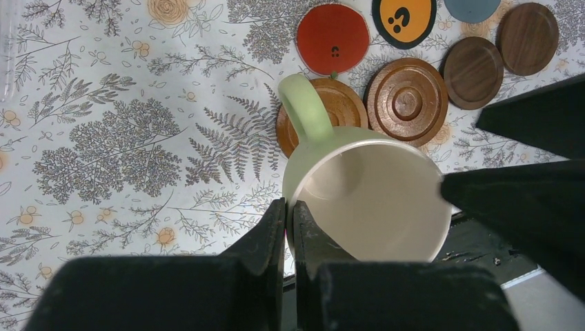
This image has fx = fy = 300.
<question>Distance of pixel 553,123 from camera < 10 inches? Return JSON.</question>
<answer>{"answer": true}</answer>
<question>Distance of pixel 334,229 from camera < 6 inches? Return JSON.</question>
<answer>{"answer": false}</answer>
<question>Distance of pixel 395,171 from camera < 11 inches? Return JSON.</question>
<answer>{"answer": true}</answer>
<question>Distance of pixel 413,33 from camera < 20 inches? Return JSON.</question>
<answer>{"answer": true}</answer>
<question>Distance of pixel 33,160 from camera < 23 inches? Return JSON.</question>
<answer>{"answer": true}</answer>
<question>Distance of pixel 18,16 from camera < 20 inches? Return JSON.</question>
<answer>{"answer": true}</answer>
<question>What's the depth of pixel 147,221 in this frame in inches? A rough figure will do. Return JSON.</question>
<answer>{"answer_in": 13}</answer>
<question>Tell me the distance between pixel 33,160 and pixel 18,16. [inches] A rough figure will do. Return JSON.</question>
<answer>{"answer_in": 5}</answer>
